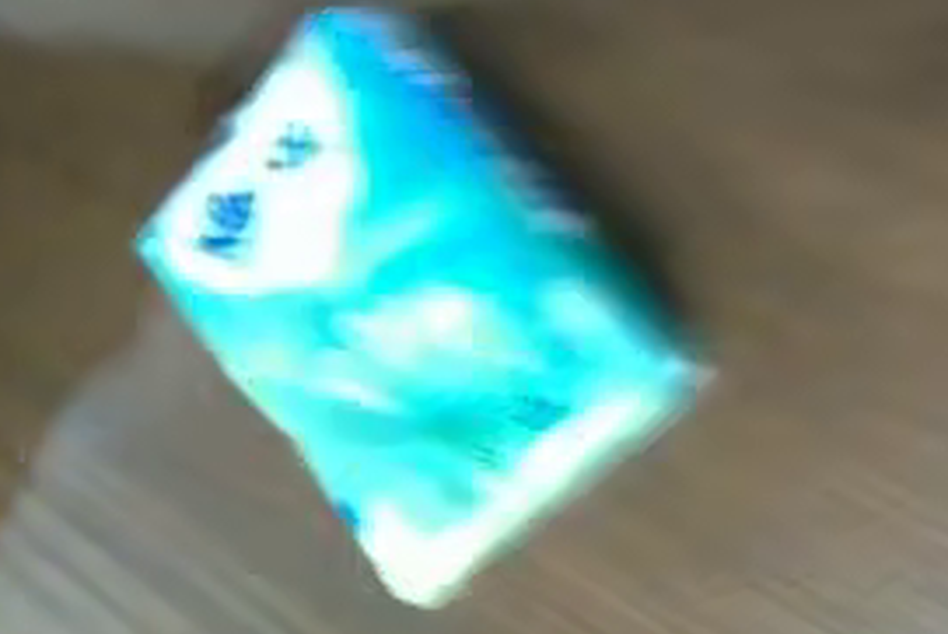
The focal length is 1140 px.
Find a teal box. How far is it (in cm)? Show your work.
Pixel: (421, 348)
Opposite edges: (253, 86), (575, 491)
Size in pixels = √((575 - 253)² + (491 - 86)²) = 517 px
Physical size ≈ 8.0 cm
Distance = focal length · physical size / size in pixels = 1140 · 8.0 / 517 = 17.6 cm
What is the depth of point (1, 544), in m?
0.244
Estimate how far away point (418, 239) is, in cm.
16.8
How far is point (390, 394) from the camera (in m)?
0.173
